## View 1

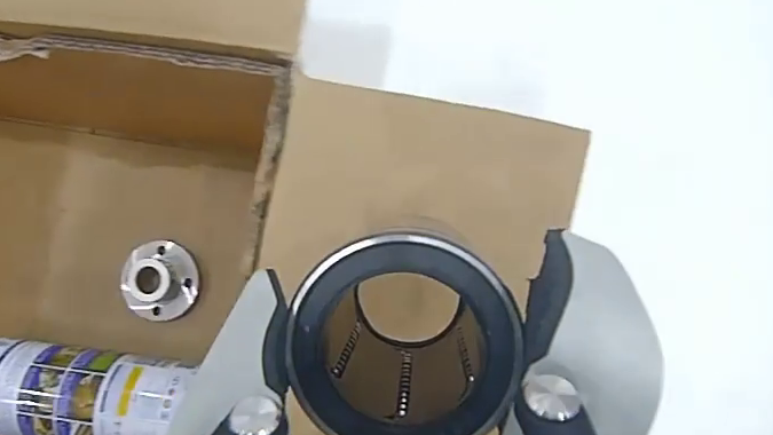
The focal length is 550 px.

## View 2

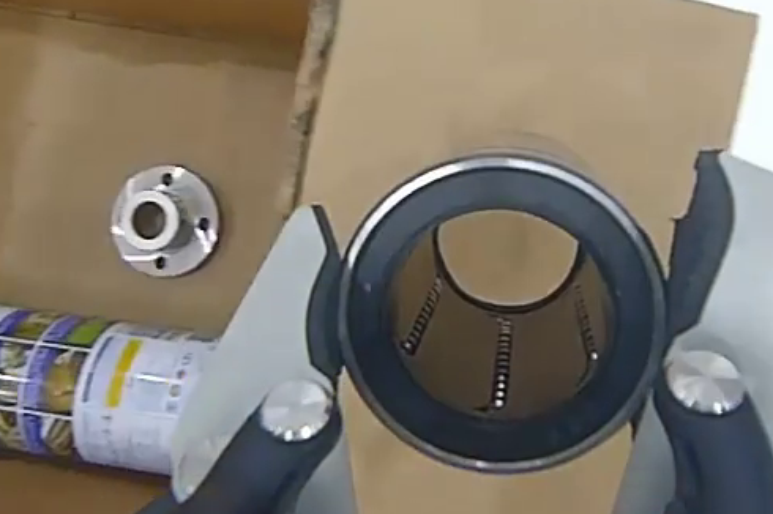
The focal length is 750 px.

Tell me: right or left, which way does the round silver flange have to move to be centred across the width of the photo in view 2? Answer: Right
